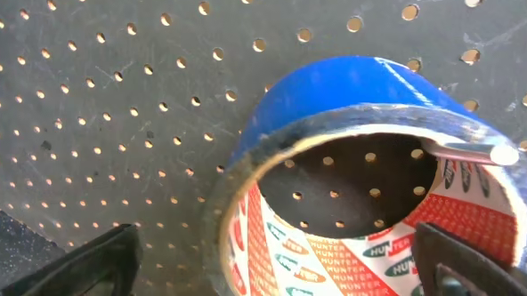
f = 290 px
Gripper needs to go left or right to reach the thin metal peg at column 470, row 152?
right
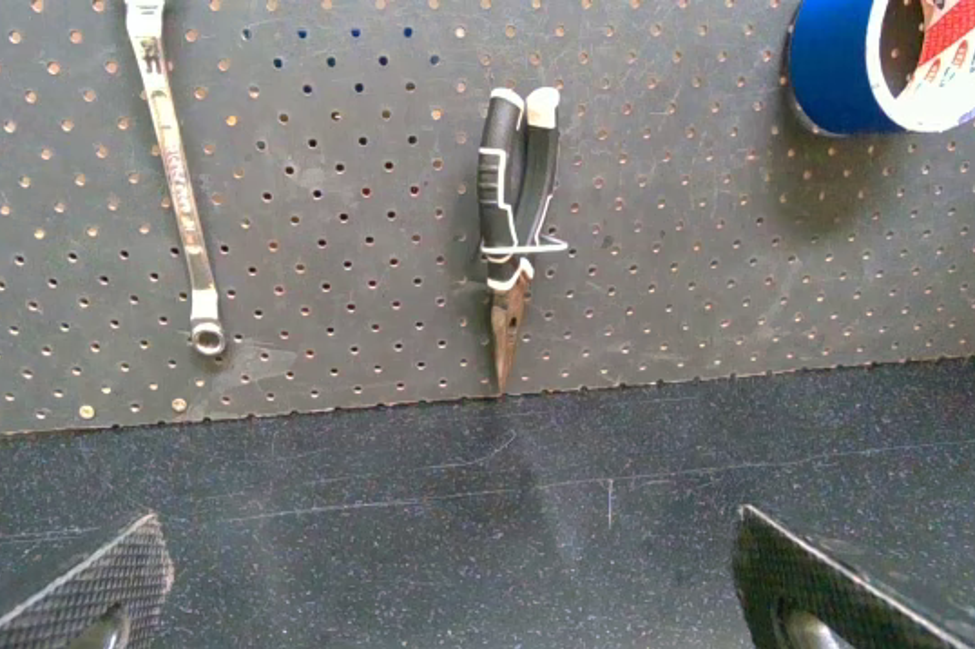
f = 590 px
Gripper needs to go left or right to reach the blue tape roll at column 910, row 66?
right
